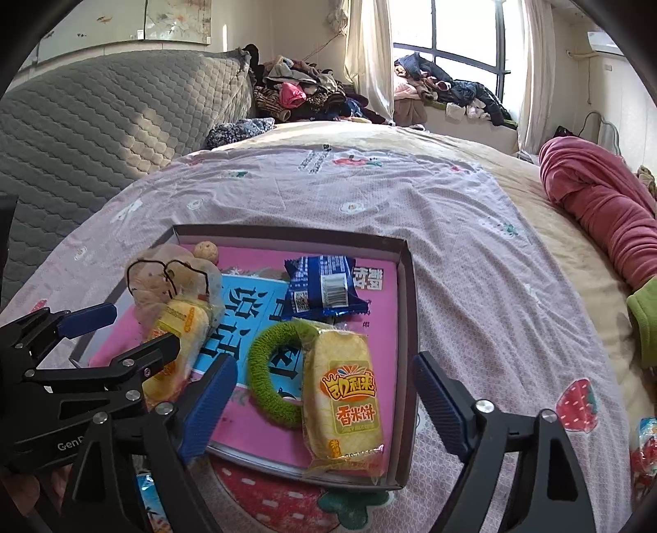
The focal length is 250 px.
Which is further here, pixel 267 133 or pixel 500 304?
pixel 267 133

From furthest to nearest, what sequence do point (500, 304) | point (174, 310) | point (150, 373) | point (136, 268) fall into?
1. point (500, 304)
2. point (136, 268)
3. point (174, 310)
4. point (150, 373)

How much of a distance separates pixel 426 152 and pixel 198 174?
2.321ft

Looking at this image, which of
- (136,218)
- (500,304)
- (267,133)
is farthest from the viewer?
(267,133)

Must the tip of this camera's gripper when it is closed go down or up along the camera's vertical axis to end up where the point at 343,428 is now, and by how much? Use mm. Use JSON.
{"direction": "down", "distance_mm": 37}

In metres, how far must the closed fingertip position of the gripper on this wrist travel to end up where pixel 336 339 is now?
0.015

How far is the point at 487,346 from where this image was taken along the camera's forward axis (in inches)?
7.17

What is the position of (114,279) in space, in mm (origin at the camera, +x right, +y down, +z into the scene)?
(-299, -11, 263)

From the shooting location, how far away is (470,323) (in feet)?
0.661

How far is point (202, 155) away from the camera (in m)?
0.645

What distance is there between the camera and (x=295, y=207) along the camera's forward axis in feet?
1.161

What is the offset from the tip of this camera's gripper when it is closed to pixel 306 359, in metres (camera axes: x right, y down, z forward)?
(-0.013, 0.007, 0.017)

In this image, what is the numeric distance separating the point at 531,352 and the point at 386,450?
0.544 feet

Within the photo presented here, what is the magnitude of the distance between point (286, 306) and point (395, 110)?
2.413 metres

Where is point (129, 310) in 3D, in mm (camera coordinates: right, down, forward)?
(-224, 28, 222)

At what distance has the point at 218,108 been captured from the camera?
36.46 inches

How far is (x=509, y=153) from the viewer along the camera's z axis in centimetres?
185.5

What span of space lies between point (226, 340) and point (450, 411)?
183 millimetres

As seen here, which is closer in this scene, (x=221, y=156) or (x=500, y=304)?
(x=500, y=304)

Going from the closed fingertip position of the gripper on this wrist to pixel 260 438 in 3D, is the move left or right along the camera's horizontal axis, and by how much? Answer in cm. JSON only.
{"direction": "left", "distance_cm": 4.5}

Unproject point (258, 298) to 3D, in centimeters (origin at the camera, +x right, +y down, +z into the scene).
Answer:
(-6.5, 1.1, 23.5)

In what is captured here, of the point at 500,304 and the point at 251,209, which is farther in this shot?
the point at 251,209

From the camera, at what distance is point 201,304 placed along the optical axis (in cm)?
17.9

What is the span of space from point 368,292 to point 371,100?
218.4cm

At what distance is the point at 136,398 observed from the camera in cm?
7.5

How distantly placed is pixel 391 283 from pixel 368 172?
316 millimetres

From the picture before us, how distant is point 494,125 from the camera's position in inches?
68.15
